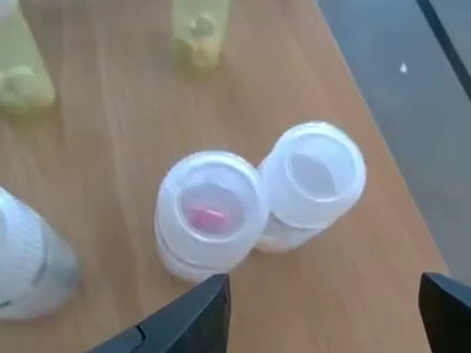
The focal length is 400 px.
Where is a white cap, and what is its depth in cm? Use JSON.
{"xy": [210, 210], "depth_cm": 11.4}
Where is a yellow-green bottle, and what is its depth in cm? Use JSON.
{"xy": [191, 32], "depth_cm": 16.7}
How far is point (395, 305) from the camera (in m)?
0.193
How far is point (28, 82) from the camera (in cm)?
14.5
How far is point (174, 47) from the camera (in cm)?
18.1
